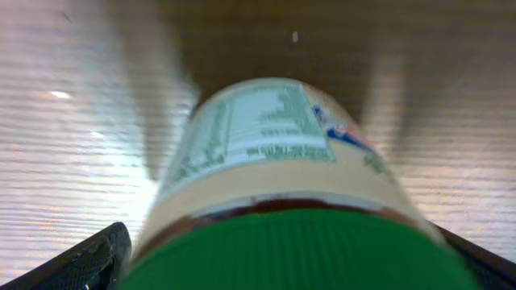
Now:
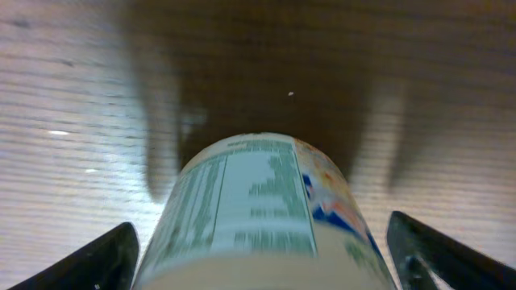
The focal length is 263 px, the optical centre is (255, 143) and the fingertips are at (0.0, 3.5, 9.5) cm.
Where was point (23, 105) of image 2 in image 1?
[20, 63]
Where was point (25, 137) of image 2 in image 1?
[25, 100]
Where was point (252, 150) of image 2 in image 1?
[259, 90]
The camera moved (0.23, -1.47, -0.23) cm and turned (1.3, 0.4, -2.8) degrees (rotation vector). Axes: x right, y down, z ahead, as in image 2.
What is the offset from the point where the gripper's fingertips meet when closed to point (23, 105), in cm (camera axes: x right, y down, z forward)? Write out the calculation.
Match in image 1: (20, 63)
Lens distortion: small
With the camera's turn undone = (20, 63) rotated by (-1.3, -0.4, 2.8) degrees = (22, 58)
Parallax in y = 58 - 105 = -47 px
Pixels from centre = 58 - 143 = -85 px
Depth = (focal length * move down - pixels from centre * move ahead) / parallax = (263 * (-1.47) - (-85) * (-0.23)) / (-47) = (-386.61 - 19.55) / (-47) = -406.16 / (-47) = 8.6 cm
Right of the camera ≈ -7.7 cm
Down from the camera ≈ -1.3 cm
Offset = (right, down, depth) - fingertips = (-7.7, -1.3, 8.6) - (0.0, 3.5, 9.5) = (-7.7, -4.8, -0.9) cm
Between the fingers? no
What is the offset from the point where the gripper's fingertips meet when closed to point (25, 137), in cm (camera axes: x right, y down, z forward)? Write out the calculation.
Match in image 1: (25, 100)
Lens distortion: small
With the camera's turn undone = (25, 100) rotated by (-1.3, -0.4, 2.8) degrees = (25, 95)
Parallax in y = 95 - 137 = -42 px
Pixels from centre = 95 - 143 = -48 px
Depth = (focal length * move down - pixels from centre * move ahead) / parallax = (263 * (-1.47) - (-48) * (-0.23)) / (-42) = (-386.61 - 11.04) / (-42) = -397.65 / (-42) = 9.5 cm
Right of the camera = (x - centre x) * depth / focal length = (25 - 255) * 9.5 / 263 = -8.3 cm
Down from the camera = (y - centre y) * depth / focal length = (137 - 143) * 9.5 / 263 = -0.2 cm
Offset = (right, down, depth) - fingertips = (-8.3, -0.2, 9.5) - (0.0, 3.5, 9.5) = (-8.3, -3.7, 0.0) cm
Between the fingers? no
